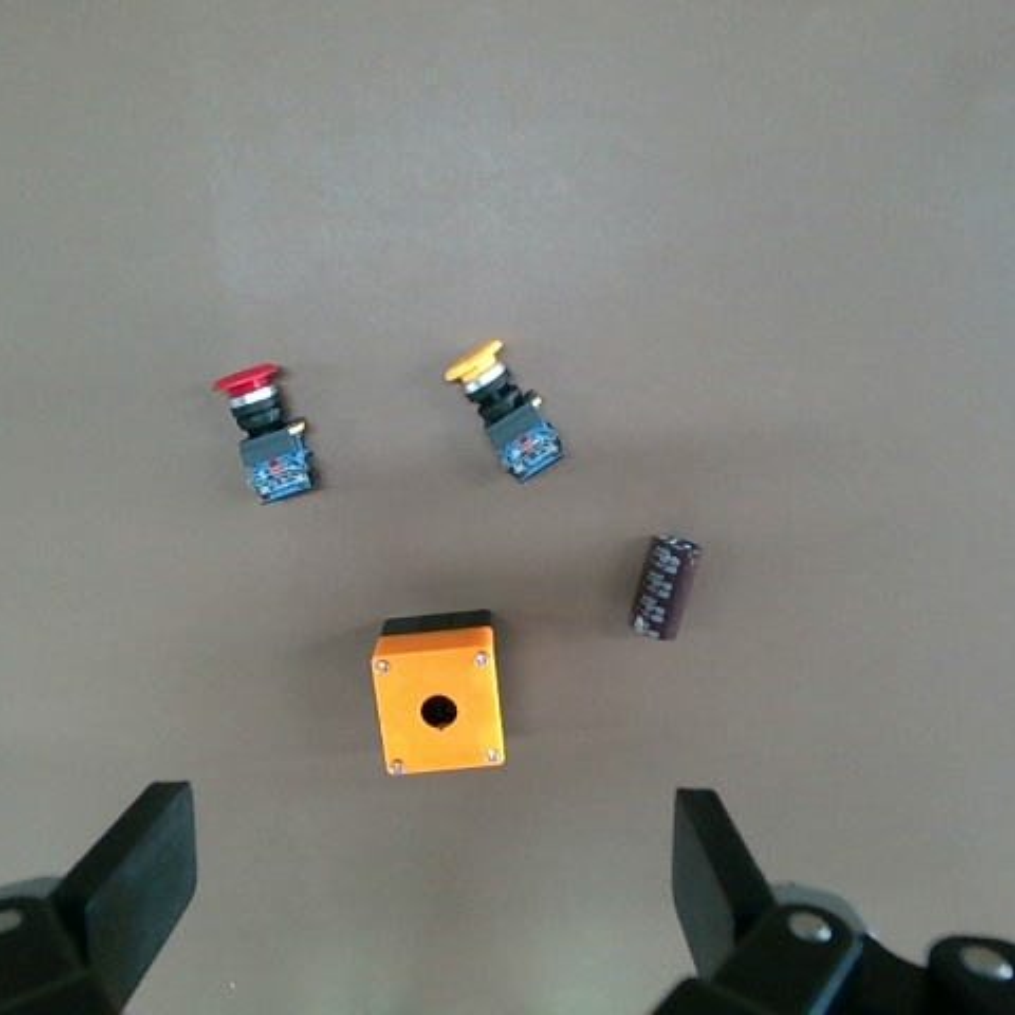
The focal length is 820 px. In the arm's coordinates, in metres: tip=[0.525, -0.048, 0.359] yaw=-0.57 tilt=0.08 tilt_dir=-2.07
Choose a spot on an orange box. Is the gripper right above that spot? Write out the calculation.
Orange box: at (436, 694)
Spot straight below the gripper: (469, 491)
Gap right in the picture ~ -0.021 m
Gap up in the picture ~ -0.111 m
Picture right, in the arm's axes = (cos(yaw), sin(yaw)) = (cos(-0.57), sin(-0.57)) = (0.842, -0.540)
Picture up, in the arm's axes = (-sin(yaw), cos(yaw)) = (0.540, 0.842)
Move = gap right * picture right + gap up * picture up = -0.021 * (0.842, -0.540) + (-0.111) * (0.540, 0.842) = (-0.078, -0.082) m
Target = tip + move = (0.525, -0.048) + (-0.078, -0.082) = (0.447, -0.130) m
Distance to move = sqrt((-0.078)**2 + (-0.082)**2) = 0.113 m
Lined up (within 0.02 m)? 0.113 >= 0.02, so no
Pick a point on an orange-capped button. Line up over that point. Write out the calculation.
Orange-capped button: at (508, 413)
Spot straight below the gripper: (469, 491)
Gap right in the picture ~ 0.024 m
Gap up in the picture ~ 0.051 m
Picture right, in the arm's axes = (cos(yaw), sin(yaw)) = (cos(-0.57), sin(-0.57)) = (0.842, -0.540)
Picture up, in the arm's axes = (-sin(yaw), cos(yaw)) = (0.540, 0.842)
Move = gap right * picture right + gap up * picture up = 0.024 * (0.842, -0.540) + 0.051 * (0.540, 0.842) = (0.048, 0.030) m
Target = tip + move = (0.525, -0.048) + (0.048, 0.030) = (0.573, -0.018) m
Distance to move = sqrt(0.048**2 + 0.030**2) = 0.057 m
Lined up before moving (within 0.02 m)? 0.057 >= 0.02, so no
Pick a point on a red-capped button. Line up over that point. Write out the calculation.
Red-capped button: at (263, 440)
Spot straight below the gripper: (469, 491)
Gap right in the picture ~ -0.121 m
Gap up in the picture ~ 0.038 m
Picture right, in the arm's axes = (cos(yaw), sin(yaw)) = (cos(-0.57), sin(-0.57)) = (0.842, -0.540)
Picture up, in the arm's axes = (-sin(yaw), cos(yaw)) = (0.540, 0.842)
Move = gap right * picture right + gap up * picture up = -0.121 * (0.842, -0.540) + 0.038 * (0.540, 0.842) = (-0.081, 0.097) m
Target = tip + move = (0.525, -0.048) + (-0.081, 0.097) = (0.444, 0.049) m
Distance to move = sqrt((-0.081)**2 + 0.097**2) = 0.126 m
Lined up before moving (within 0.02 m)? 0.126 >= 0.02, so no
